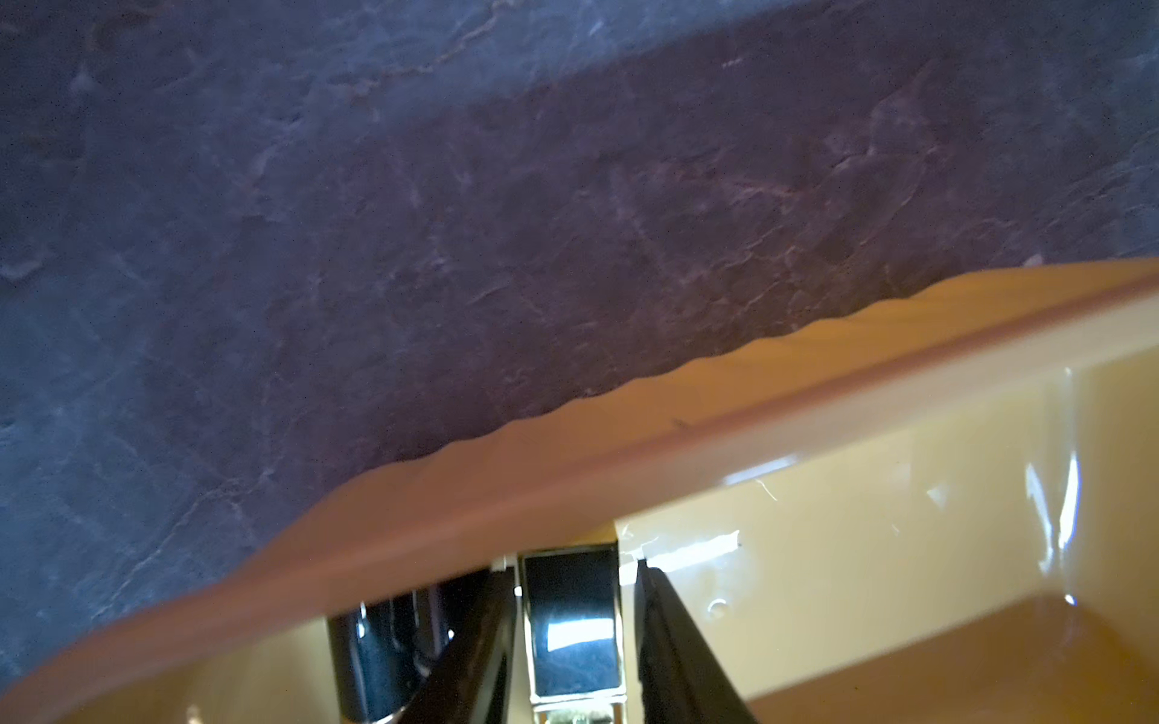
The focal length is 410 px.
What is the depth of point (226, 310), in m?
0.10
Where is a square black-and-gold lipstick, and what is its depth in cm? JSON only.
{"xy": [571, 621], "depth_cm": 9.1}
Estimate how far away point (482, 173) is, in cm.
9.7
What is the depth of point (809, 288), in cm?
10.7
